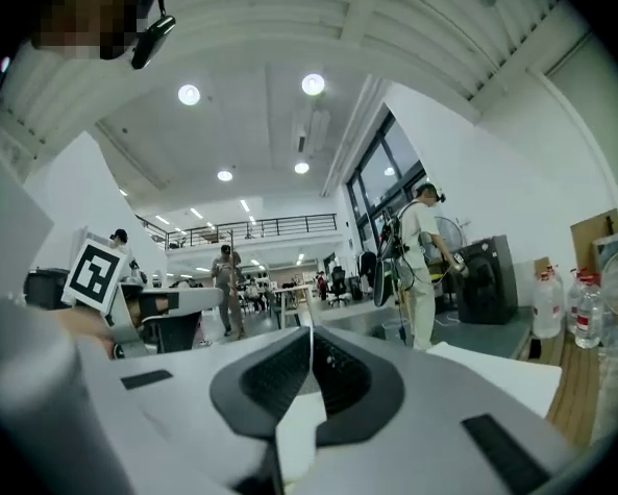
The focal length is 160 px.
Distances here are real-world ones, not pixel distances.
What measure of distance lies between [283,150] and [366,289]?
542.2cm

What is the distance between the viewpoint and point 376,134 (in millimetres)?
3689

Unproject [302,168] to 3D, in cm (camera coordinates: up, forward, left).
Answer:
(287.4, 535.1, 23.3)

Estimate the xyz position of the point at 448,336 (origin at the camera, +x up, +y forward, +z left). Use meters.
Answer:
(-0.906, 1.150, -1.424)

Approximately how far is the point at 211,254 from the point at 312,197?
489.9 cm

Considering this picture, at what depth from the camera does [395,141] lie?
3155 mm

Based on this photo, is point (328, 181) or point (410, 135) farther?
point (328, 181)

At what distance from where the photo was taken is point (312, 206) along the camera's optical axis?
6743mm

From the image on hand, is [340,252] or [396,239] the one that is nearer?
[396,239]

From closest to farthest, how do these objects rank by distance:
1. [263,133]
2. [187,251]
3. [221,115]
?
1. [221,115]
2. [263,133]
3. [187,251]

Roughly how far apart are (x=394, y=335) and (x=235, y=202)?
7143 mm

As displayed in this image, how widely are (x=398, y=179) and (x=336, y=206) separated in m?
3.446

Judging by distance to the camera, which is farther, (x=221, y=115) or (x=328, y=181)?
(x=328, y=181)

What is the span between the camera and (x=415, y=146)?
2.346 meters

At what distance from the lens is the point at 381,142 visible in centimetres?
354.7

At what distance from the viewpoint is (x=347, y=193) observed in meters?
5.884

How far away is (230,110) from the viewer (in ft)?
10.525

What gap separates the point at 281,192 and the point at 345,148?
334.1 centimetres

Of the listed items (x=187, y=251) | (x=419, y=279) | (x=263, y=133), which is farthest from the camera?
(x=187, y=251)

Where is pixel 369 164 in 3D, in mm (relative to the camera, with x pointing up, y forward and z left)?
(2645, 4453, -1902)

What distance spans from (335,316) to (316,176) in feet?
17.771

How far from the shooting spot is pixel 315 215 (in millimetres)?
6567

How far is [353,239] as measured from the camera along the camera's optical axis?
546.6 centimetres
